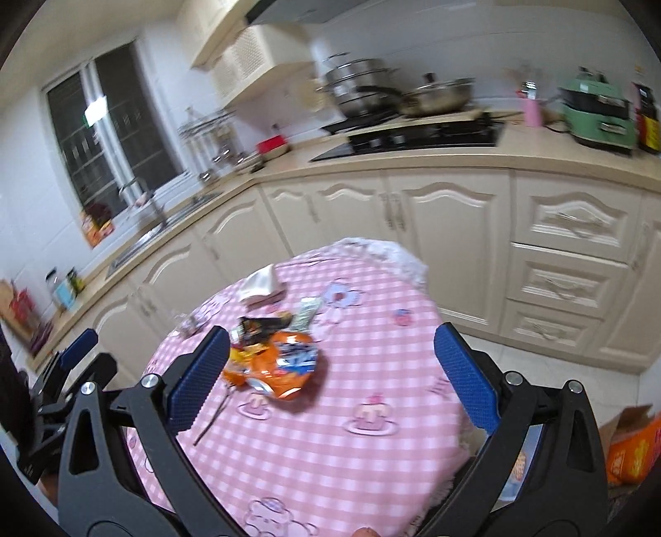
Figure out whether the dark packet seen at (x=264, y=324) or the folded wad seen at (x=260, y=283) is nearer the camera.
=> It's the dark packet.
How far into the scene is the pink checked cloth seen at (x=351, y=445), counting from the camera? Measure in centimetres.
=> I'd say 20.4 cm.
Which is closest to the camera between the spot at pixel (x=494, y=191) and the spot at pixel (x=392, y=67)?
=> the spot at pixel (x=494, y=191)
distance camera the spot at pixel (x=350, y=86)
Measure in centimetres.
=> It's roughly 85.9 cm from the lens.
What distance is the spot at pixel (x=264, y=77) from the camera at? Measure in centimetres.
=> The depth is 119.0 cm.
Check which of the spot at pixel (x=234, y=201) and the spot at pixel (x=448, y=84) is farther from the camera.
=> Farther: the spot at pixel (x=234, y=201)
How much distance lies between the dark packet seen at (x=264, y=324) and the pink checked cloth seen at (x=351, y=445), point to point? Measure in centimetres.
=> 23.0 cm or so.
